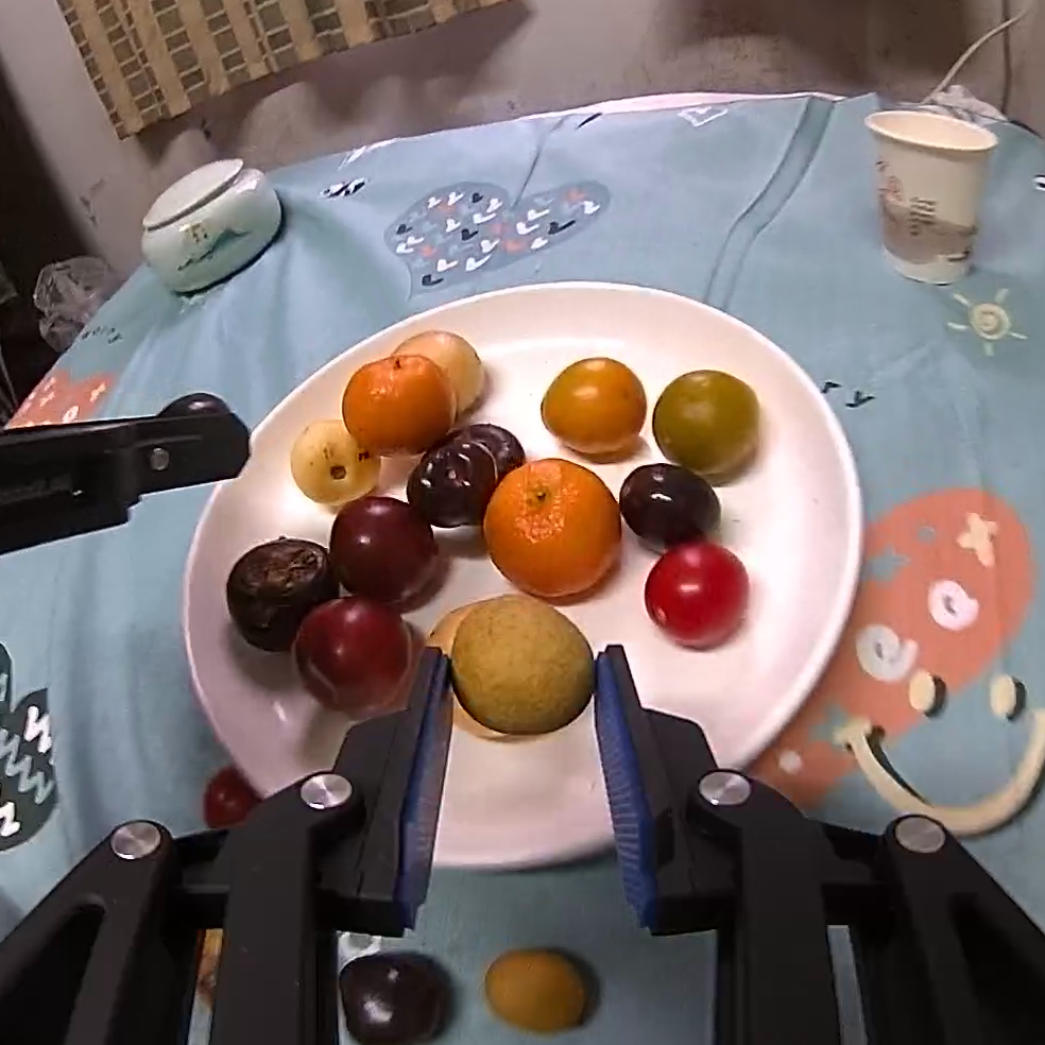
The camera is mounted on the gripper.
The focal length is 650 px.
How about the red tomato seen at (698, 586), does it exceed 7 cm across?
no
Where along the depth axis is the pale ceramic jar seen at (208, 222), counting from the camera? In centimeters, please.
Depth: 47.4 cm.
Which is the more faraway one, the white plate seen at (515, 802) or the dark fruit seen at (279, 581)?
Probably the dark fruit.
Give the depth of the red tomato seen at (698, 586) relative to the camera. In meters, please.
It's about 0.188 m away.
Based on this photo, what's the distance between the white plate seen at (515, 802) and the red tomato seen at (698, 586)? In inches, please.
About 3.3 in apart.
